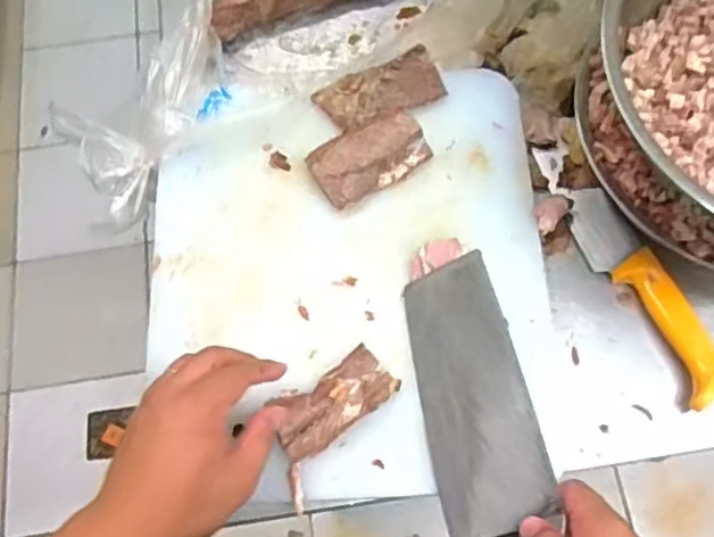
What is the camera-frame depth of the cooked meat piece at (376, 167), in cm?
63.5
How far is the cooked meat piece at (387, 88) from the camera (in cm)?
66.5
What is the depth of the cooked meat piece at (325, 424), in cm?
55.9
